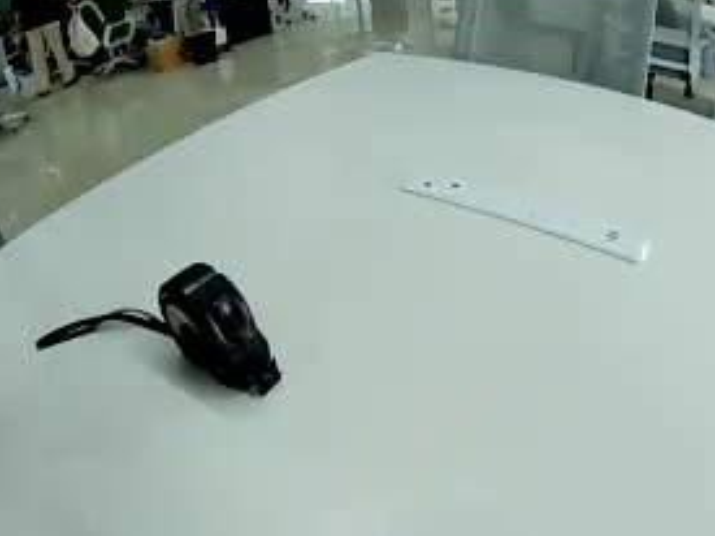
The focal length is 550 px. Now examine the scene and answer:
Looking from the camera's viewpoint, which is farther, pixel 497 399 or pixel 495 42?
pixel 495 42

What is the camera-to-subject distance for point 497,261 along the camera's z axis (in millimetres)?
532

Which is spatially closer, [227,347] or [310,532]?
[310,532]

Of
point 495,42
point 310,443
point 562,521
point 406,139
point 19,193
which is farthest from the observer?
point 19,193

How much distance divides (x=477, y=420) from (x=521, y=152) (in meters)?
0.475

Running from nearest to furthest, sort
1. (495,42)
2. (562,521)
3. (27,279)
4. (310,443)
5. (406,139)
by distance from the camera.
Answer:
(562,521) < (310,443) < (27,279) < (406,139) < (495,42)

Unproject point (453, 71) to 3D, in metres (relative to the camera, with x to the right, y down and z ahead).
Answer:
(0.202, -0.411, 1.088)

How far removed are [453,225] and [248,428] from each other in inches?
12.63

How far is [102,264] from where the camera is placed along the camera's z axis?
59.5 cm

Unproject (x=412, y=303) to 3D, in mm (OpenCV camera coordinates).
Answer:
(49, 31, 490)

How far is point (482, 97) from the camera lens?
37.14 inches

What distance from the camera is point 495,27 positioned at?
45.99 inches

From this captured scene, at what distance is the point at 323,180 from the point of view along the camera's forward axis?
70.3cm

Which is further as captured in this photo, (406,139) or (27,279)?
(406,139)

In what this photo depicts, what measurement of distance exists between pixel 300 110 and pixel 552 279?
595 millimetres

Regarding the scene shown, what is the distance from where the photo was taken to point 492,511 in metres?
0.317

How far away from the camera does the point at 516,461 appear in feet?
1.135

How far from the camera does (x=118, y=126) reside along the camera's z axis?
3.638 meters

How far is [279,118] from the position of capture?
0.922 metres

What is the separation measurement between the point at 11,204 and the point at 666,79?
3.827m

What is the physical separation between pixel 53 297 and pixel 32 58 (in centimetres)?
544.3

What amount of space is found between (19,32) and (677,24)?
5.482 metres

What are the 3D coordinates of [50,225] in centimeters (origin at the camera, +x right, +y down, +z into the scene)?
(-43.6, -7.6, 70.7)
